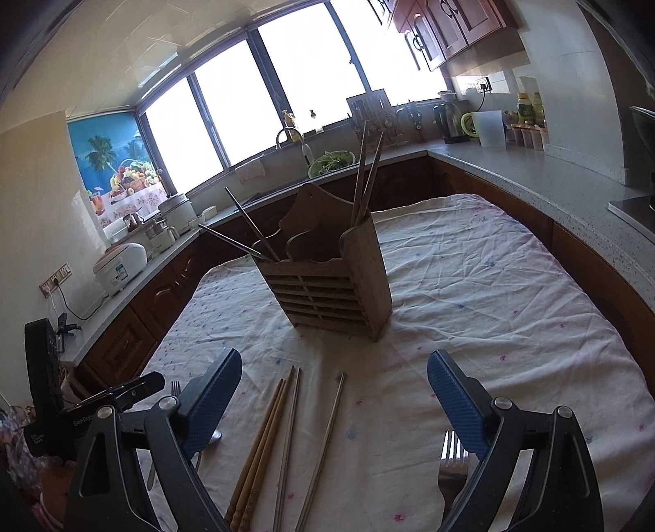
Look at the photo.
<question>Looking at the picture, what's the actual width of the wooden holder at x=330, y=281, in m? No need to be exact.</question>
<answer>0.18 m</answer>
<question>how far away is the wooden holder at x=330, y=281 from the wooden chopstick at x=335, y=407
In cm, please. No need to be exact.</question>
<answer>13 cm</answer>
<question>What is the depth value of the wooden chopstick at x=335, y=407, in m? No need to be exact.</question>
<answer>0.24 m</answer>
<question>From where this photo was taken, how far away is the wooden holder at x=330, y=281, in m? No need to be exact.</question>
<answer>0.27 m</answer>
